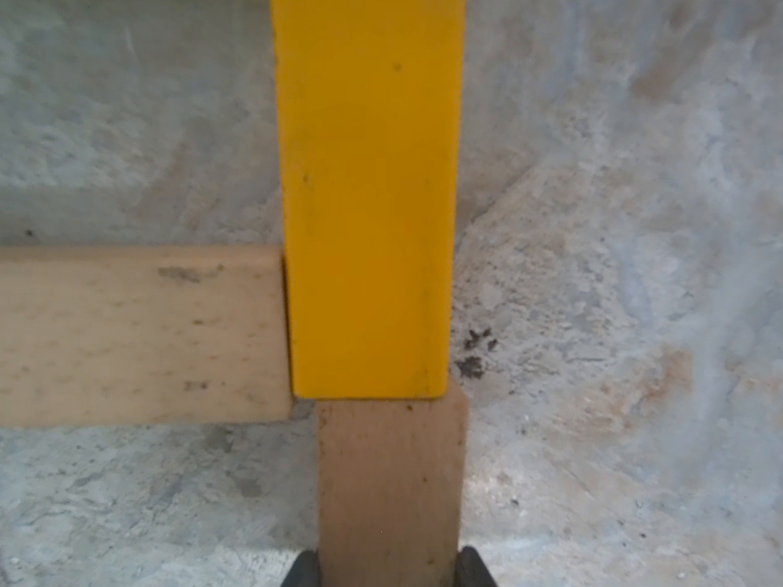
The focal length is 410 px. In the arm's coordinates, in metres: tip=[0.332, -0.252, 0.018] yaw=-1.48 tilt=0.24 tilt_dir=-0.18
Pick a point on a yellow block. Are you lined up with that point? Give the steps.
Yellow block: at (353, 225)
Where the gripper would land: (388, 562)
Offset right in the picture ≈ -0.007 m
Offset up in the picture ≈ 0.071 m
Picture right, in the arm's axes = (cos(yaw), sin(yaw)) = (cos(-1.48), sin(-1.48)) = (0.091, -0.996)
Picture up, in the arm's axes = (-sin(yaw), cos(yaw)) = (0.996, 0.091)
Move = offset right × picture right + offset up × picture up = -0.007 × (0.091, -0.996) + 0.071 × (0.996, 0.091) = (0.070, 0.013) m
New position = tip + move = (0.332, -0.252) + (0.070, 0.013) = (0.402, -0.239) m
Length of the move = √(0.070² + 0.013²) = 0.071 m
Lined up (within 0.02 m)? 0.071 ≥ 0.02, so no
